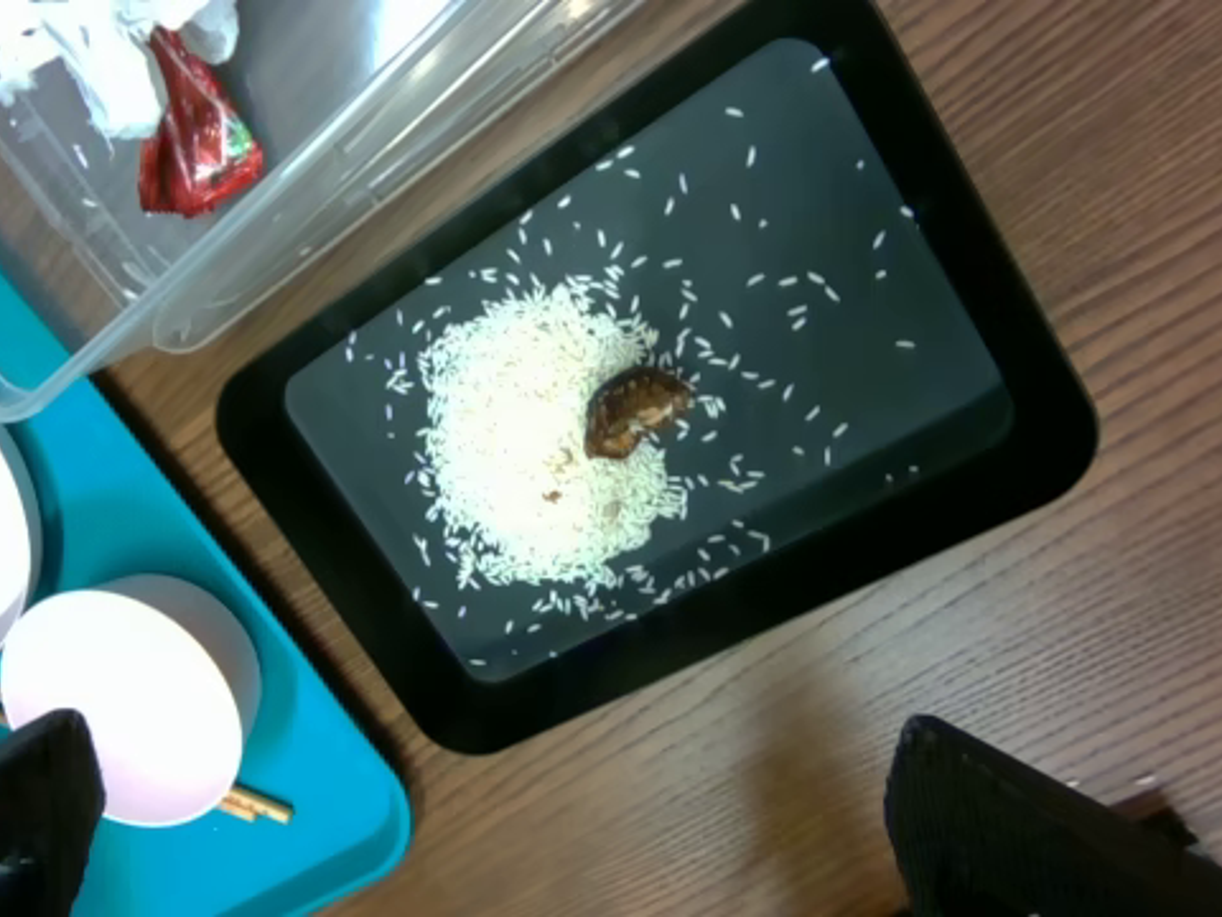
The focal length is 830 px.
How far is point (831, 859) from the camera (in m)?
0.37
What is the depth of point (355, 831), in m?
0.42
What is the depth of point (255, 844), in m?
0.44
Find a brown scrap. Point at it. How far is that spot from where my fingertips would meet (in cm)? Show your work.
Where the fingertips would meet: pixel (487, 759), depth ≈ 9.5 cm
Brown scrap: pixel (637, 411), depth ≈ 30.3 cm
Forward = object depth - fingertip depth = 30.3 - 9.5 = 20.8 cm
Right of the fingertips ≈ 5.5 cm
Down from the fingertips ≈ -5.1 cm
Distance = √(forward² + right² + down²) = √(20.8² + 5.5² + (-5.1)²) = 22.1 cm
